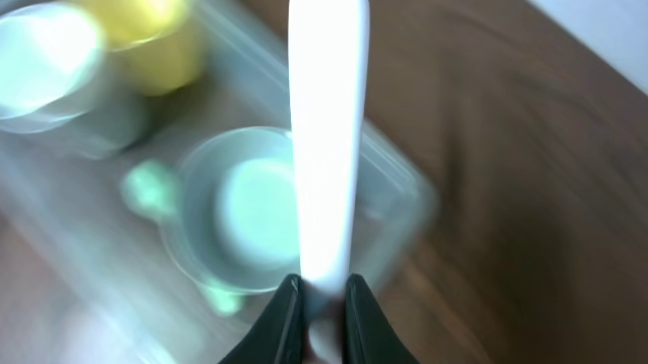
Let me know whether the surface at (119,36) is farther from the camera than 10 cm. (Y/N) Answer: Y
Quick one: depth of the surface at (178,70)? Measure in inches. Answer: 11.3
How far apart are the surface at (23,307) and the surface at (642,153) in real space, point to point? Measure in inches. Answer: 23.6
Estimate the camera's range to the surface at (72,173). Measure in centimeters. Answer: 29.8
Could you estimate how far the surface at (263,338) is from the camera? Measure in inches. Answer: 2.3
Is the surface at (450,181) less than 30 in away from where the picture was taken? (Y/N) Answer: Y
